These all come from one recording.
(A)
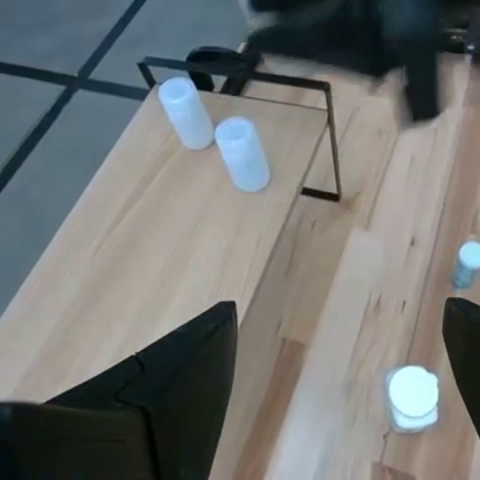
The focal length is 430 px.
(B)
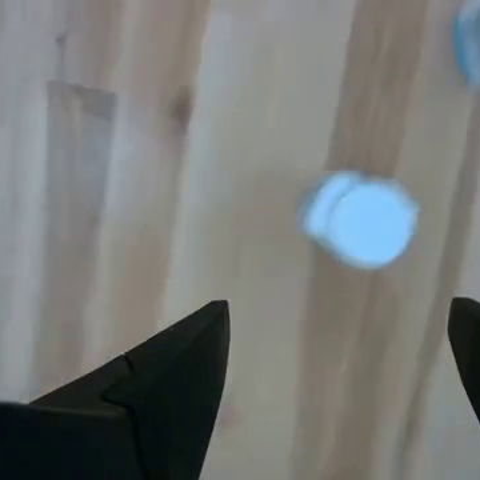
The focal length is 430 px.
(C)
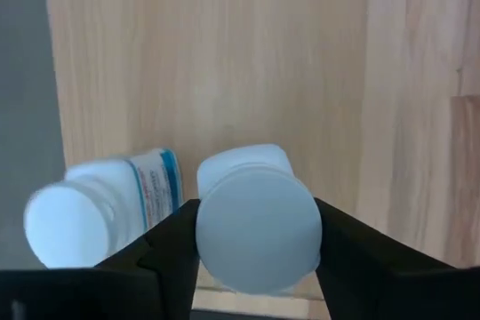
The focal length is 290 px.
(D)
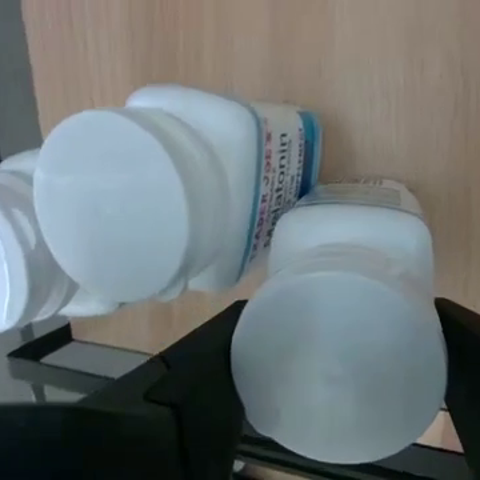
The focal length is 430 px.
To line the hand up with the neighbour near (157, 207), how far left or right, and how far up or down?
Needs 3.8 cm to the left and 3.3 cm up to point at the neighbour near (157, 207).
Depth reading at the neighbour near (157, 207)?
Looks like 8.4 cm.
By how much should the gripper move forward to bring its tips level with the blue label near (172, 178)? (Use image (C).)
Approx. 5.8 cm.
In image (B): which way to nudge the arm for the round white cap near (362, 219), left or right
Pretty sure it's right.
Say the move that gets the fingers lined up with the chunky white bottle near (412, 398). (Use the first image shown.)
You'd go 7.9 cm to the right and 17.7 cm down.
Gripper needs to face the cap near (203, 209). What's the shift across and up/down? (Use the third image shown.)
1.6 cm to the left and 1.3 cm up, then it's aligned.
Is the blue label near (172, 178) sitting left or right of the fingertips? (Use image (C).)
Should be left.
